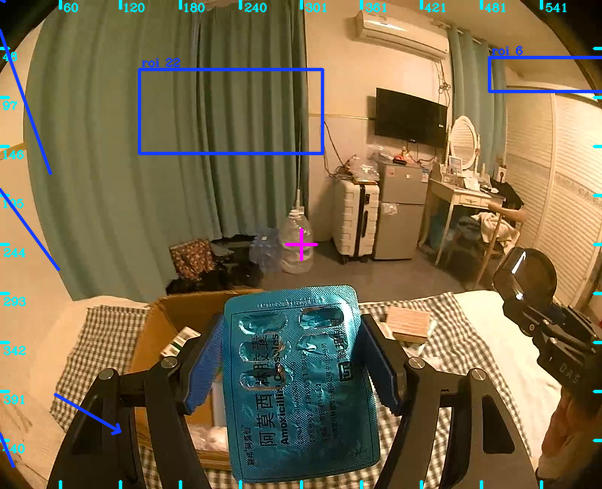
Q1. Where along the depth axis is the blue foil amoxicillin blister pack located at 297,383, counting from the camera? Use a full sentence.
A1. The estimated depth of the blue foil amoxicillin blister pack located at 297,383 from the camera is 0.09 m.

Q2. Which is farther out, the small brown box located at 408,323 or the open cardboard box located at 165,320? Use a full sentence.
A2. From the camera's viewpoint, the farther of the small brown box located at 408,323 and the open cardboard box located at 165,320 is the small brown box.

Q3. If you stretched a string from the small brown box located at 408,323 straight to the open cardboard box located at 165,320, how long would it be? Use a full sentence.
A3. Between the small brown box located at 408,323 and the open cardboard box located at 165,320, the distance is 0.50 m.

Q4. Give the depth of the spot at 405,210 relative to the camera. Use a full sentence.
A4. In this image, the depth of the spot at 405,210 is roughly 1.57 m.

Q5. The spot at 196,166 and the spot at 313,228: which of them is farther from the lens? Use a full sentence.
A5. In this photo, of the spot at 196,166 and the spot at 313,228, the more distant one is the spot at 313,228.

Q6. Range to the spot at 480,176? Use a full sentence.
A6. Along the camera's viewing axis, the spot at 480,176 is 1.60 m out.

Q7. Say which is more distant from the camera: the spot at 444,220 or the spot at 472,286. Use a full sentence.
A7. Depth comparison of the spot at 444,220 and the spot at 472,286: the farther is the spot at 444,220.

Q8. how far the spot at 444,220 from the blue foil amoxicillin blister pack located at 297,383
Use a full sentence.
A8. A straight line from the spot at 444,220 to the blue foil amoxicillin blister pack located at 297,383 would be 2.08 m long.

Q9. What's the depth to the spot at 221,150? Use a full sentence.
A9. The spot at 221,150 lies at roughly 1.76 m from the camera.

